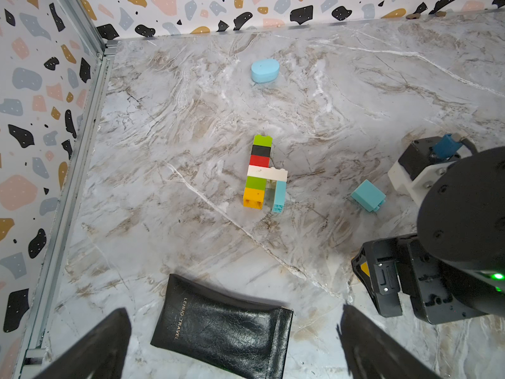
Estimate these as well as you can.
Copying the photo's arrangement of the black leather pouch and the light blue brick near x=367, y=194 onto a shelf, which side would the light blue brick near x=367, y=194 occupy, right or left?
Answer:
right
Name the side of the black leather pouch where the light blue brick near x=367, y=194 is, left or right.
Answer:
right
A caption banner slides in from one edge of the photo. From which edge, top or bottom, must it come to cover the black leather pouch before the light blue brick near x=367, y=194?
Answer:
bottom
